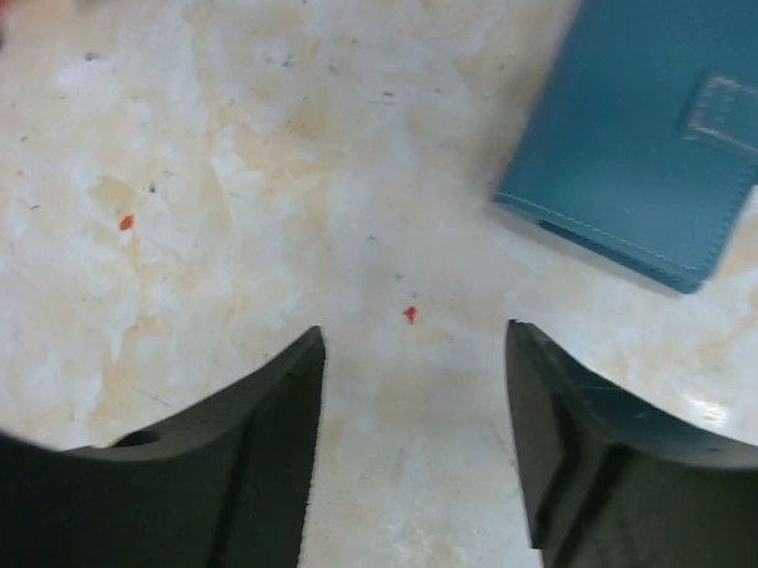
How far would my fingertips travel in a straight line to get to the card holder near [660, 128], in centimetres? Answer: 10.2 cm
